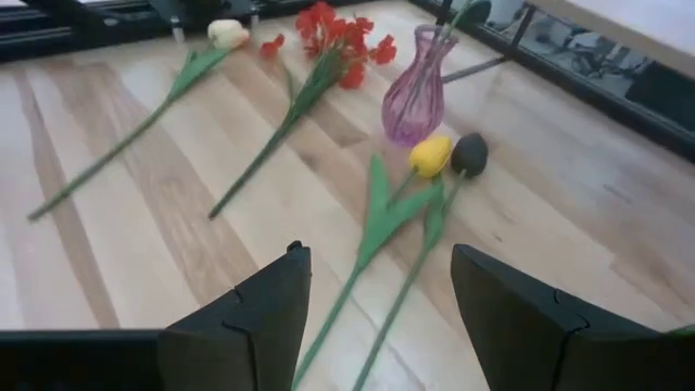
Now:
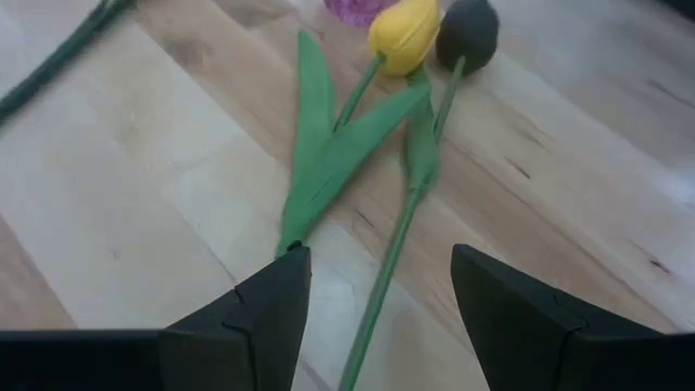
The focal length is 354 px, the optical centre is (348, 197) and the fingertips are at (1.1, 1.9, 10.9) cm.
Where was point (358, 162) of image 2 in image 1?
[399, 225]
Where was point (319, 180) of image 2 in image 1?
[377, 233]
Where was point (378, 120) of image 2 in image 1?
[412, 203]
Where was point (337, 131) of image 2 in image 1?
[388, 208]
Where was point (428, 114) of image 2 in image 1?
[440, 201]
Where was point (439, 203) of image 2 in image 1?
[442, 249]
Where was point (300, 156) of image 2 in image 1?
[369, 220]
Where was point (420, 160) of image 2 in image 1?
[433, 225]
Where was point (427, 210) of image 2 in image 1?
[435, 253]
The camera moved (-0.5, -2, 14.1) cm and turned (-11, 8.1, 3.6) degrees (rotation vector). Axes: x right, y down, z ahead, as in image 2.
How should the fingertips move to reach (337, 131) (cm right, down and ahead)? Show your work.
Same point in image 1: (388, 208)
Lens distortion: small
With the camera's turn undone = (388, 208) rotated by (11, -8.1, -3.6) degrees = (336, 139)
Parallax in y = 139 - 131 = 8 px, too small to triangulate
Depth by eye ≈ 15.1 cm
Right of the camera = (x - centre x) * depth / focal length = (337 - 348) * 15.1 / 354 = -0.5 cm
Down from the camera = (y - centre y) * depth / focal length = (131 - 197) * 15.1 / 354 = -2.8 cm
From the fingertips = (right, down, depth) - fingertips = (-0.5, -2.8, 15.1) - (1.1, 1.9, 10.9) = (-1.6, -4.7, 4.2) cm
Between the fingers? no
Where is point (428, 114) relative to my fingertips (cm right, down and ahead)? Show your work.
Same point in image 1: (440, 201)
Lens distortion: small
With the camera's turn undone = (440, 201) rotated by (11, -8.1, -3.6) degrees = (387, 129)
Parallax in x = 387 - 428 = -41 px
Pixels from centre = 387 - 348 = 39 px
Depth = (focal length * move right - pixels from centre * move ahead) / parallax = (354 * (-0.5) - 39 * 14.1) / (-41) = (-177 - 549.9) / (-41) = -726.9 / (-41) = 17.7 cm
Right of the camera = (x - centre x) * depth / focal length = (428 - 348) * 17.7 / 354 = 4.0 cm
Down from the camera = (y - centre y) * depth / focal length = (114 - 197) * 17.7 / 354 = -4.1 cm
From the fingertips = (right, down, depth) - fingertips = (4.0, -4.1, 17.7) - (1.1, 1.9, 10.9) = (2.9, -6.0, 6.8) cm
Between the fingers? no
